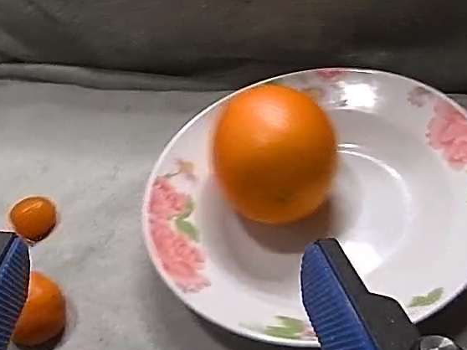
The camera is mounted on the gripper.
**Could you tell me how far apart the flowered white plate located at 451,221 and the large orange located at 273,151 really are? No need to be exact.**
About 9 cm

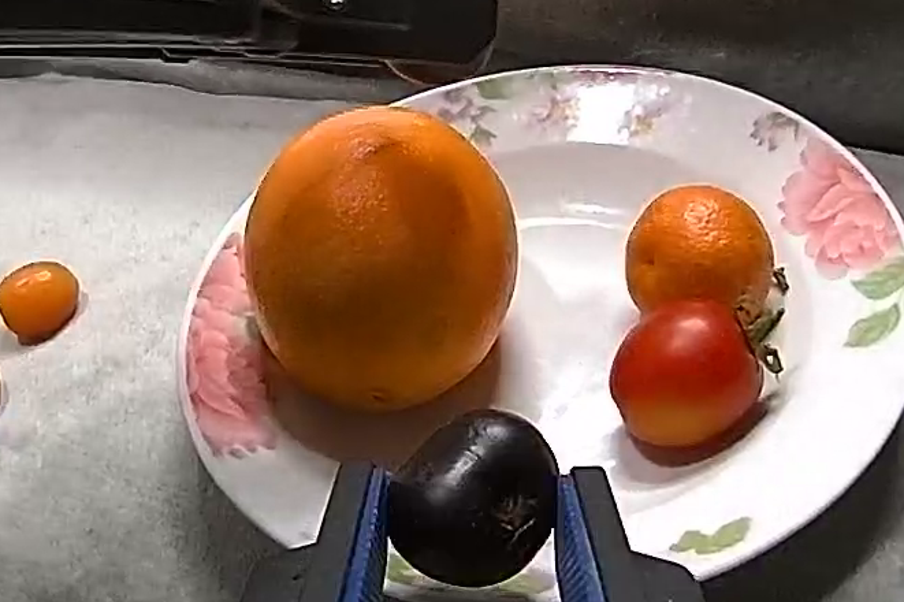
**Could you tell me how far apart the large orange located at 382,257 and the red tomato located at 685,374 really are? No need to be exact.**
About 7 cm

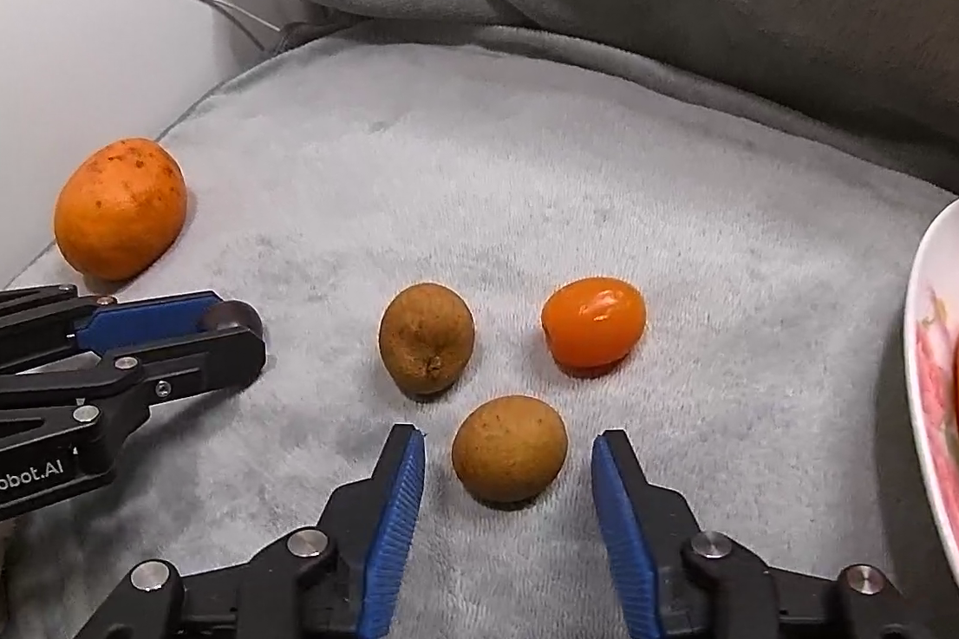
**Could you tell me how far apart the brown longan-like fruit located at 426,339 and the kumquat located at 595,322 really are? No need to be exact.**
About 4 cm

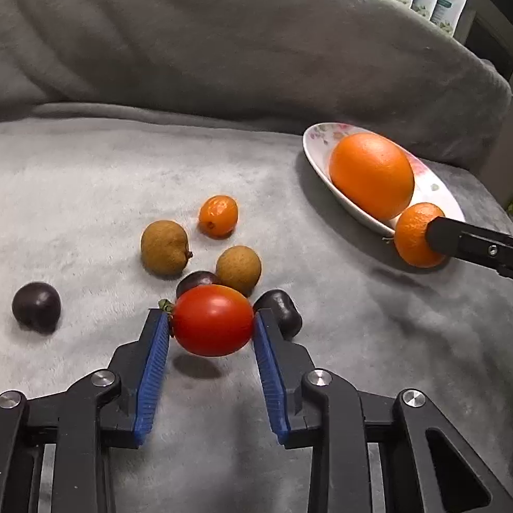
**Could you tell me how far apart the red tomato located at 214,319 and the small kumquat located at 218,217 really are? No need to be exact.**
About 9 cm

